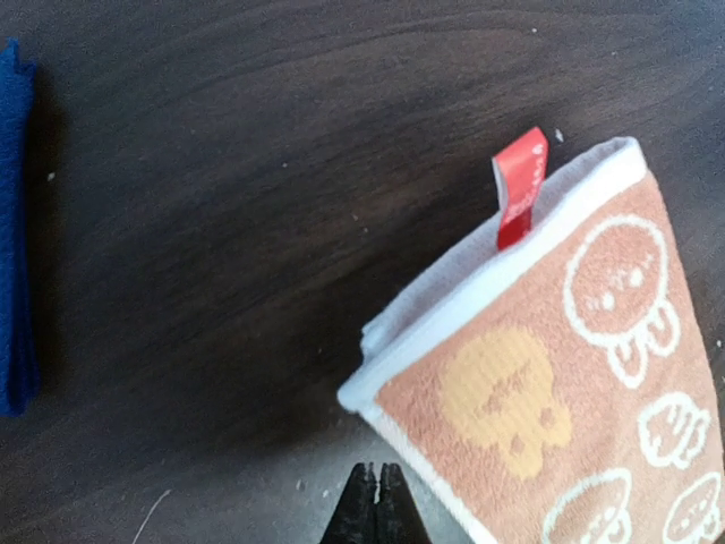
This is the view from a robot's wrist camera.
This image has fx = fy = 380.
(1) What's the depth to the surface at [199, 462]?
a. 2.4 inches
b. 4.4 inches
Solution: b
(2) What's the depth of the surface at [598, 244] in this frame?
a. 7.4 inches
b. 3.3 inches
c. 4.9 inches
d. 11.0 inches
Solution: c
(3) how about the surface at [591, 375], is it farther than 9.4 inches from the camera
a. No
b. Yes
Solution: a
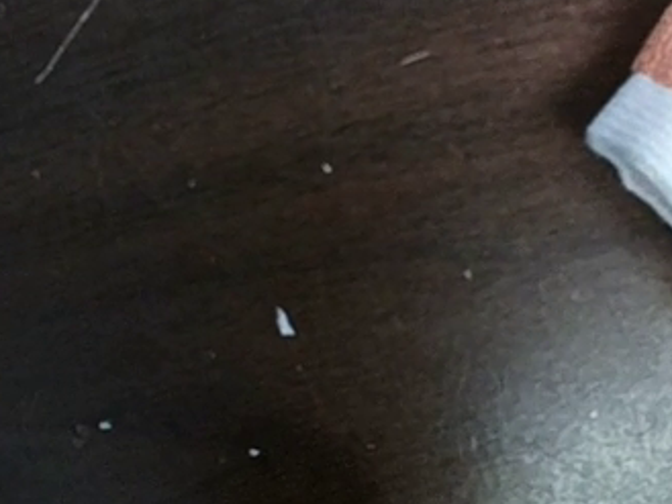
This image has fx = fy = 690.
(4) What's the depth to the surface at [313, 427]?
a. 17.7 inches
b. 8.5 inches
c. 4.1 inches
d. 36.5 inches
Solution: c
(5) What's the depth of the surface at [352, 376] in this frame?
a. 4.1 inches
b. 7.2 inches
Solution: a
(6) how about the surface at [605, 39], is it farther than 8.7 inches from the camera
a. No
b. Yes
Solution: a
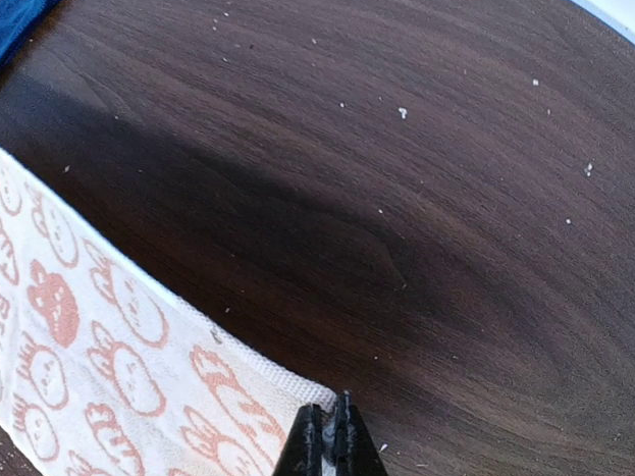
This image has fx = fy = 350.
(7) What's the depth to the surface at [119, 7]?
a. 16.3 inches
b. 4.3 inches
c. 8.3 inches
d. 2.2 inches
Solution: c
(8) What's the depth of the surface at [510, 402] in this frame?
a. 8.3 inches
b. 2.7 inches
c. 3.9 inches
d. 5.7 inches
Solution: d
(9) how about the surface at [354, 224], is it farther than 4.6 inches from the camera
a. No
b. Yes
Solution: b
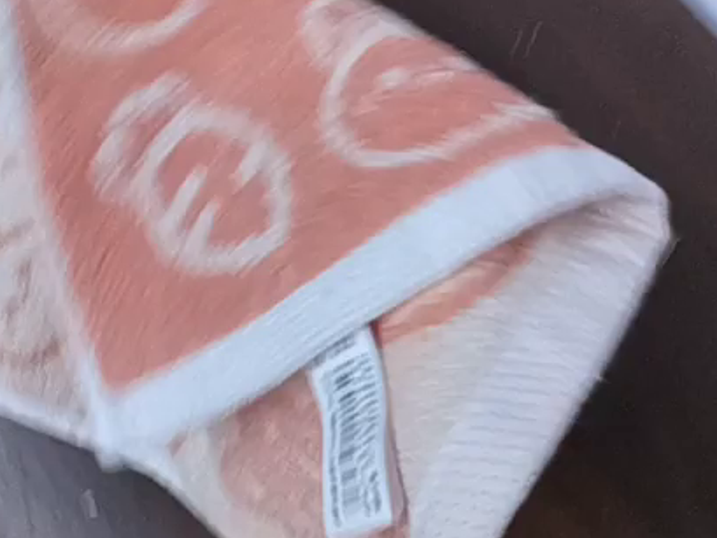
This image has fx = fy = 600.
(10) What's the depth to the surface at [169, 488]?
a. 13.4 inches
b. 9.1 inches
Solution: b
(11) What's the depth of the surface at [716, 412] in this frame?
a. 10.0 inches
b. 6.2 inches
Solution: a
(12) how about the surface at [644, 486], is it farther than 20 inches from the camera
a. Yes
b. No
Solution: b
